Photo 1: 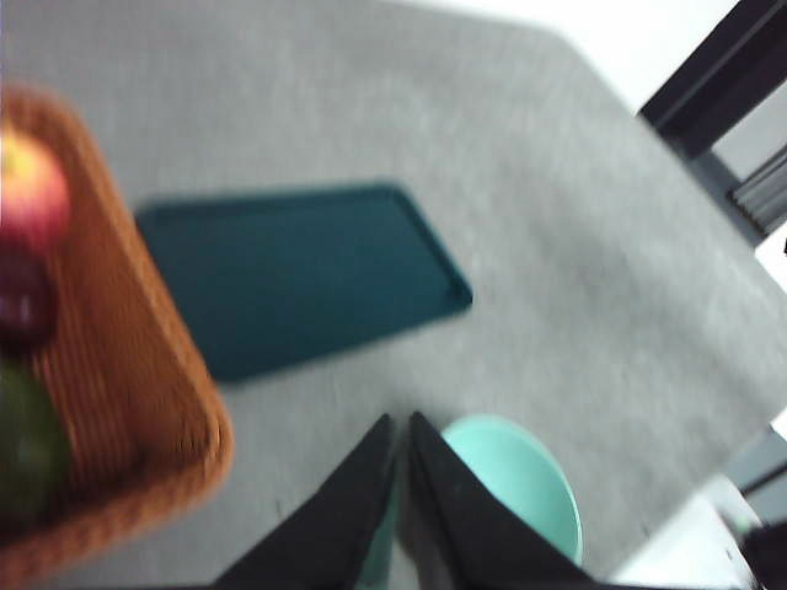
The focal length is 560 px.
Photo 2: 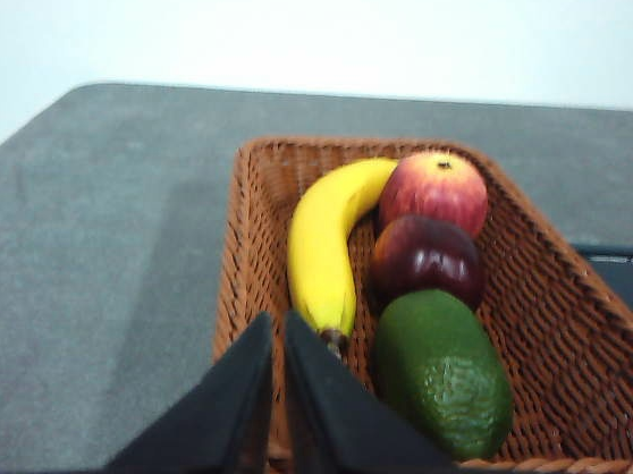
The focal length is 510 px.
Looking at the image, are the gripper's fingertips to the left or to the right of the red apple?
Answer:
Left
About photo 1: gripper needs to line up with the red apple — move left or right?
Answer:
Left
